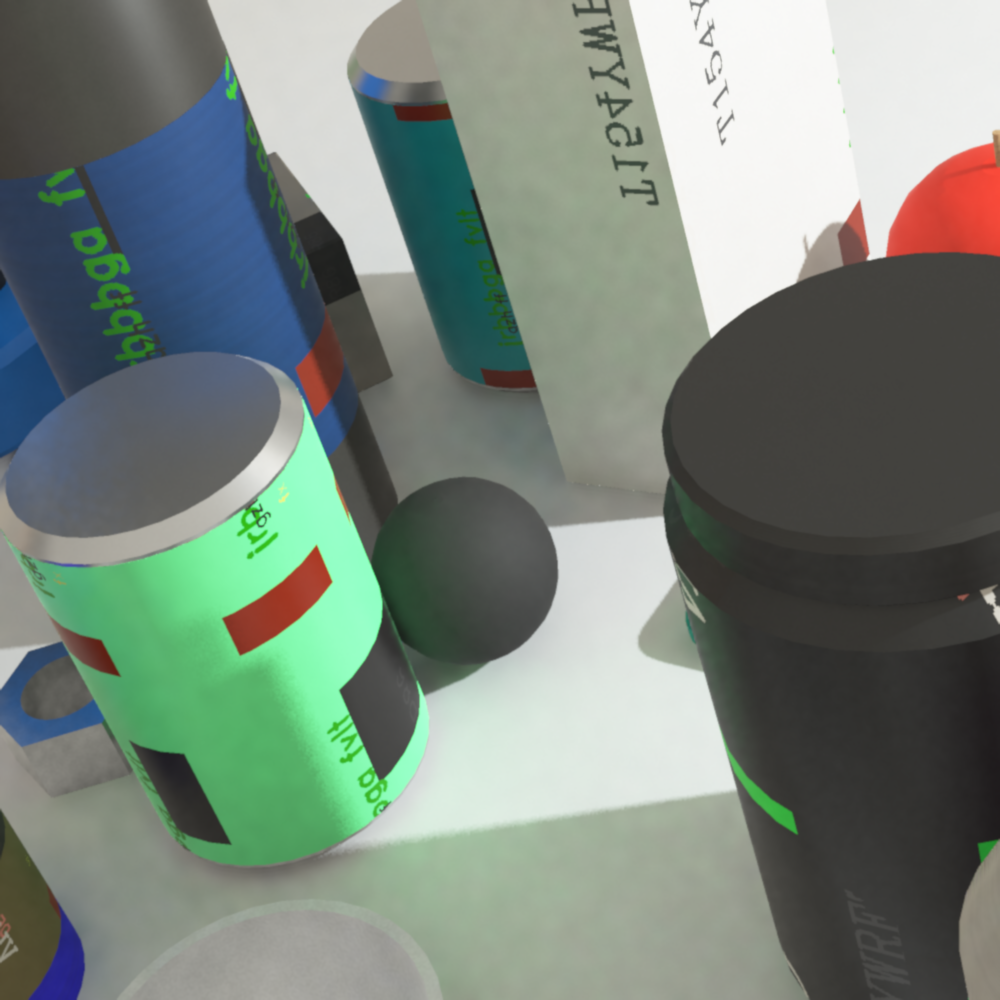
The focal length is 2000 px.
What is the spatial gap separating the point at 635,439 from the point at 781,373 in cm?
20.2

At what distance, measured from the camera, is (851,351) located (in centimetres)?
35.4

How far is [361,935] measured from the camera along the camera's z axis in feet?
1.447

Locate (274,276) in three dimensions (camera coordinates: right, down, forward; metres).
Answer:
(-0.059, -0.058, 0.523)

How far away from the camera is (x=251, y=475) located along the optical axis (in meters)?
0.435

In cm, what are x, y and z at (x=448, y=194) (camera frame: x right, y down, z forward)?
(-1.5, -8.8, 57.4)

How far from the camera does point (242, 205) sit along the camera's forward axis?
508mm

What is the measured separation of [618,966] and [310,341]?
191 millimetres

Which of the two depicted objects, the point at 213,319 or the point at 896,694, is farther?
the point at 213,319

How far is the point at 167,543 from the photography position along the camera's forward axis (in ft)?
1.403

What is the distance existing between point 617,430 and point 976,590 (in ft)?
0.802

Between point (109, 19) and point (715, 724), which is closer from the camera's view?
point (109, 19)

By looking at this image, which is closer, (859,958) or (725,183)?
(859,958)

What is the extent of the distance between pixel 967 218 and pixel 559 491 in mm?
139

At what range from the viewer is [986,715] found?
13.04 inches

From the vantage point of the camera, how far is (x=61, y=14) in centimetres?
45.8

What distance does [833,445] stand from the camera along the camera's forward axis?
0.335 m

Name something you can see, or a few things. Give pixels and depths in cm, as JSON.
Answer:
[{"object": "ball", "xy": [465, 570], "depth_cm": 50.0}]
